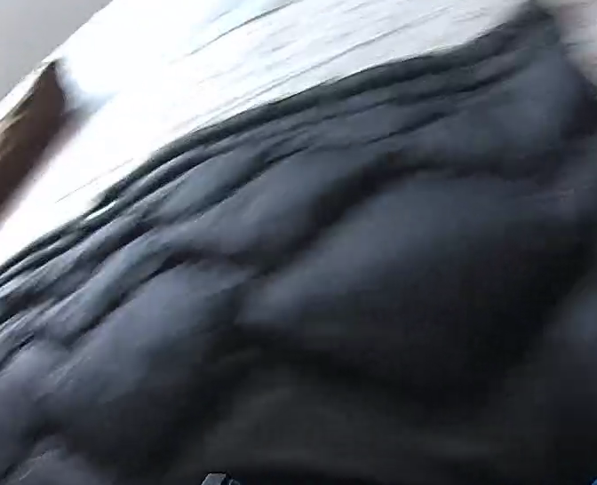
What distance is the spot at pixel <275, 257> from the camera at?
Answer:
Around 186 millimeters
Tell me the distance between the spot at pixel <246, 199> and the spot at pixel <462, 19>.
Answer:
Around 272 millimeters
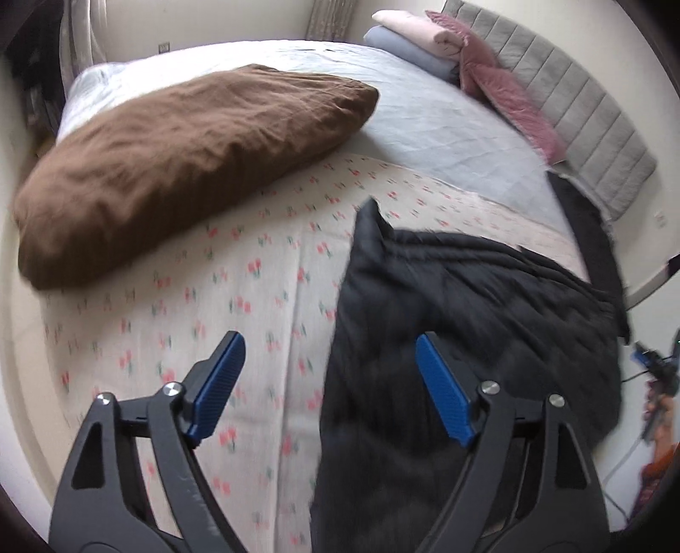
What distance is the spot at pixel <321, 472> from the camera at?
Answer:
Around 141 millimeters
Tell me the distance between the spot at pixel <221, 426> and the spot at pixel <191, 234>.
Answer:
Around 167 millimeters
